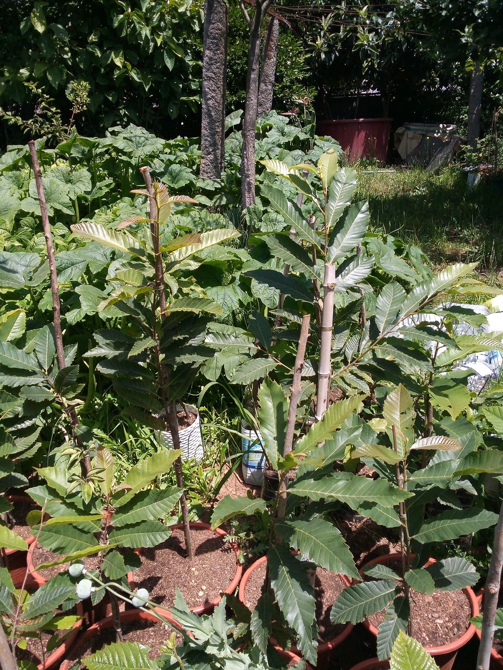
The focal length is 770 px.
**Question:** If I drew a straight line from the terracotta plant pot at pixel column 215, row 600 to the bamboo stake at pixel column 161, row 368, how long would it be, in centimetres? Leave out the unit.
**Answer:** 59.2

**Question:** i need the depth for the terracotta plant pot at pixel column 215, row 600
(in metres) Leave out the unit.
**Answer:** 1.885

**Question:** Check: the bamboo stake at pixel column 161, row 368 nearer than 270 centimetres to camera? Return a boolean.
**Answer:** True

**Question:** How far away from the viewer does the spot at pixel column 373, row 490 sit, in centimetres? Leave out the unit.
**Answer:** 149.2

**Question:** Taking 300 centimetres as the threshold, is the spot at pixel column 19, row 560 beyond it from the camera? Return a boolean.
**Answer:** False

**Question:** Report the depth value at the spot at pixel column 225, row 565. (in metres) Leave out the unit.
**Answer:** 2.002

